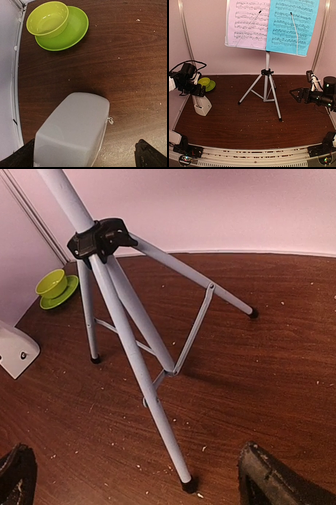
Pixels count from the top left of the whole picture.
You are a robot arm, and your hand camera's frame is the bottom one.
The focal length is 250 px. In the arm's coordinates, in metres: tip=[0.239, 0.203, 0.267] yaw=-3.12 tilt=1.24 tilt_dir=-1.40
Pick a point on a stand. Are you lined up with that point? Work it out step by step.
Stand: pixel (117, 301)
Where the gripper would land, going straight down: (215, 499)
Offset right in the image ≈ -0.025 m
Offset up in the image ≈ 0.147 m
Image right, in the arm's axes = (cos(yaw), sin(yaw)) = (cos(-3.12), sin(-3.12)) = (-1.000, -0.022)
Image up, in the arm's axes = (-sin(yaw), cos(yaw)) = (0.022, -1.000)
Move = offset right × image right + offset up × image up = -0.025 × (-1.000, -0.022) + 0.147 × (0.022, -1.000) = (0.028, -0.146) m
New position = tip + move = (0.239, 0.203) + (0.028, -0.146) = (0.267, 0.057) m
Length of the move = √(0.028² + (-0.146)²) = 0.149 m
Lined up (within 0.02 m)? 0.149 ≥ 0.02, so no
